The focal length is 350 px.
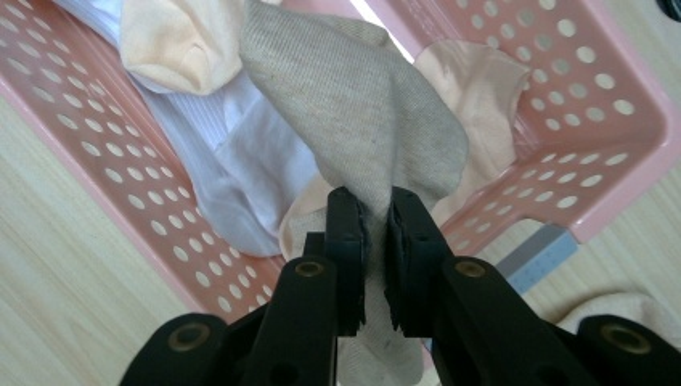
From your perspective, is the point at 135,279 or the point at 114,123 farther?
the point at 135,279

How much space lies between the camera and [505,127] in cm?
20.9

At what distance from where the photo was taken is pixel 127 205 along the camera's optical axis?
0.147 m

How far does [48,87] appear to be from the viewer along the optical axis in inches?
6.17

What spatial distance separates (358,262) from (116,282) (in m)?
0.213

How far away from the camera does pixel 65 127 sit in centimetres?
14.6

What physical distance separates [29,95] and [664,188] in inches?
14.17

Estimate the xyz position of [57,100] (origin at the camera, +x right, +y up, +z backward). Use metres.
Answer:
(-0.126, 0.041, -0.154)

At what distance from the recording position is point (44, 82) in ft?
0.513

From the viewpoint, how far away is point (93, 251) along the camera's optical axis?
22.3 cm

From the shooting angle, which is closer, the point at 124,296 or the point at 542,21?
the point at 542,21

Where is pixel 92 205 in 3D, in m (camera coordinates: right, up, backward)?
(-0.158, -0.008, -0.221)

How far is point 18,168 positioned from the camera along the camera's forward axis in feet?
0.713

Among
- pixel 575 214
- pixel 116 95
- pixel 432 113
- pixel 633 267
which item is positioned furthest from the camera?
pixel 633 267

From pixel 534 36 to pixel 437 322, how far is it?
0.164 meters

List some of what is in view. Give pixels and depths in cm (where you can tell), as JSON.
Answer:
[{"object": "peach sock", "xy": [172, 39], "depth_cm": 18.8}, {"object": "basket", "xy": [564, 131], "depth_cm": 20.1}, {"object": "grey-beige sock", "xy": [362, 113]}, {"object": "white sock", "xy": [233, 161], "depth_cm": 18.1}]

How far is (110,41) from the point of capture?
0.208 m

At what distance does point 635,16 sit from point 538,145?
0.347 ft
